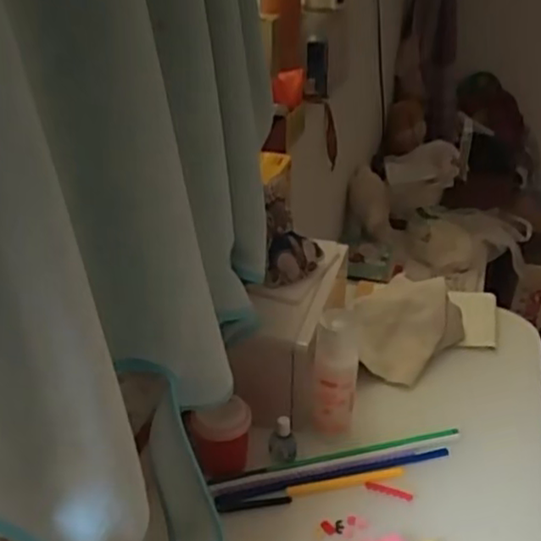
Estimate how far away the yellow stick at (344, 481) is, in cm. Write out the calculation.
Opposite edges: (286, 493), (403, 471)
True span ≈ 12.3 cm
Span in the image = sqrt((403 - 286)^2 + (493 - 471)^2) = 119 px
Focal length ≈ 660 px
Distance from the camera = focal length * true span / span in the image = 660 * 12.3 / 119 = 68.2 cm
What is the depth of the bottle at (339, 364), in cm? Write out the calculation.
Opposite edges: (339, 308), (330, 434)
True span ≈ 13.4 cm
Span in the image = sqrt((339 - 330)^2 + (434 - 308)^2) = 126 px
Distance from the camera = focal length * true span / span in the image = 660 * 13.4 / 126 = 70.2 cm
